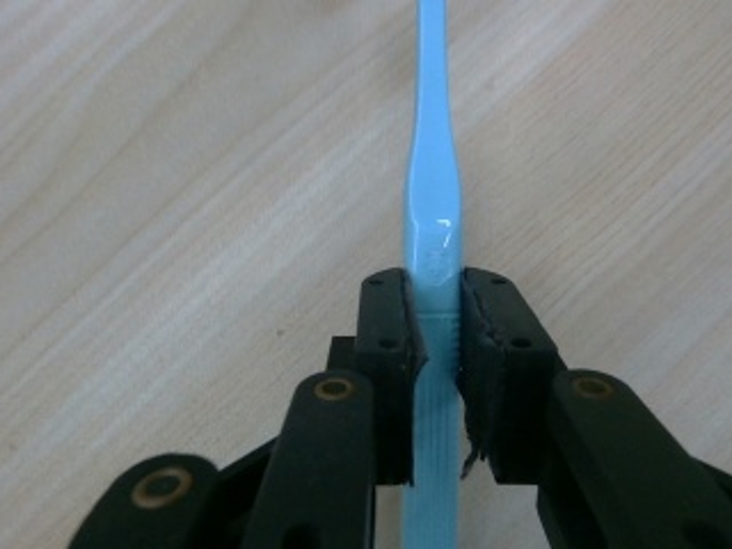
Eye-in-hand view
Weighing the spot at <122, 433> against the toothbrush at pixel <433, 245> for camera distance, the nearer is the toothbrush at pixel <433, 245>.
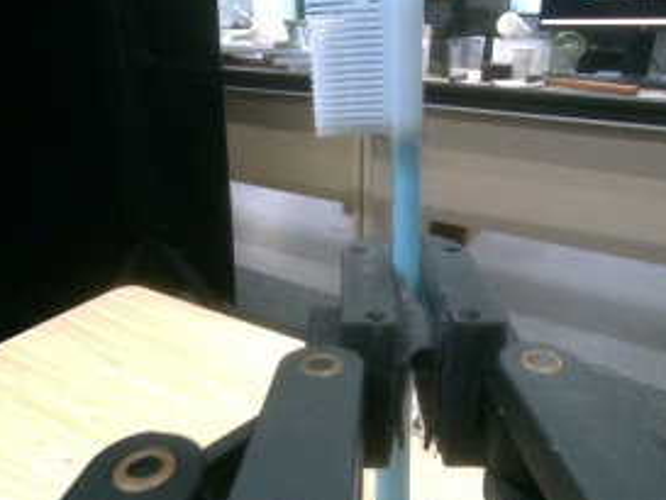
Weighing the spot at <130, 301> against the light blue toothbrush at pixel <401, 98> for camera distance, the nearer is the light blue toothbrush at pixel <401, 98>.
